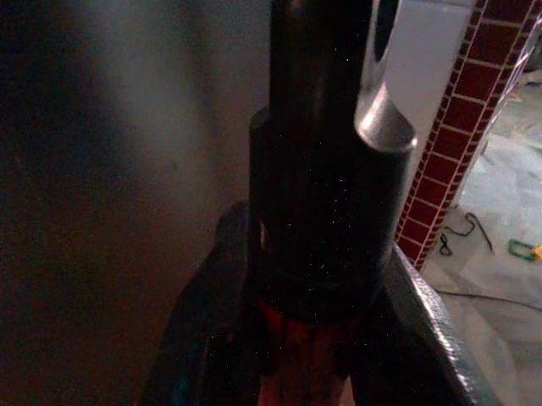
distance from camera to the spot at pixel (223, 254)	7.0 centimetres
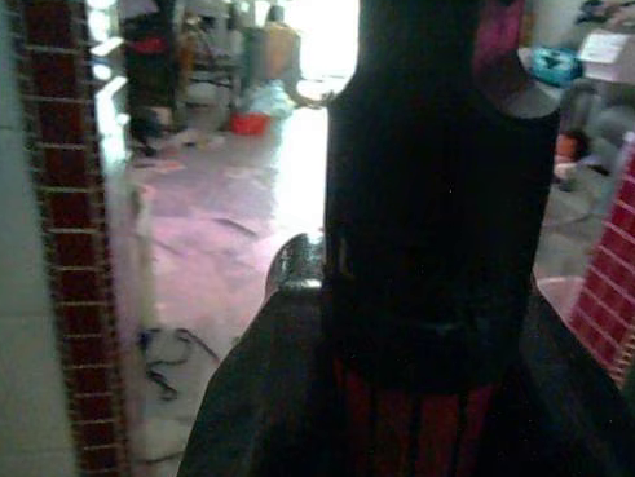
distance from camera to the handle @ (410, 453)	6.2 centimetres
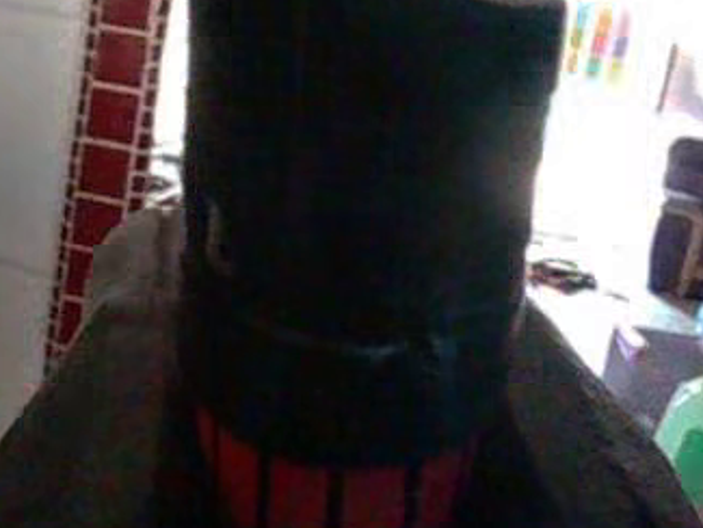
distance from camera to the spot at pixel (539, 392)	6.7 centimetres
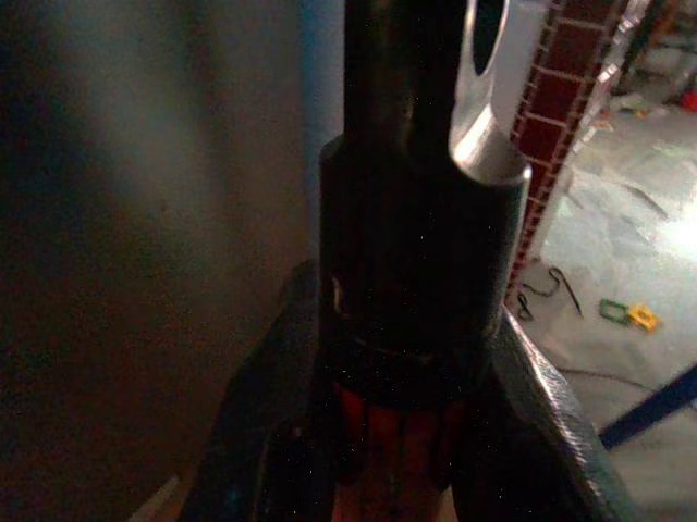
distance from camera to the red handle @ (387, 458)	6.8 centimetres
